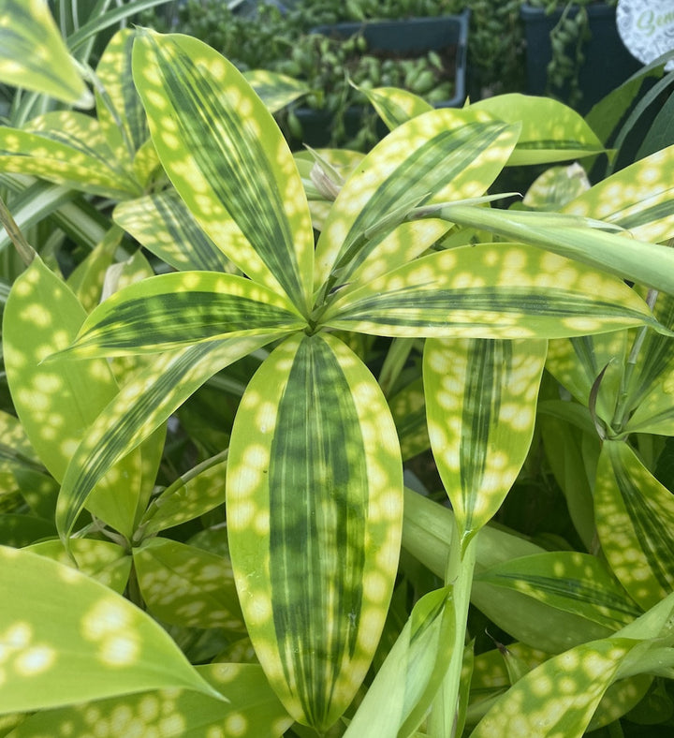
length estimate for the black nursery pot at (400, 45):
0.110 meters
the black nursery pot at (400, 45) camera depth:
0.606 meters
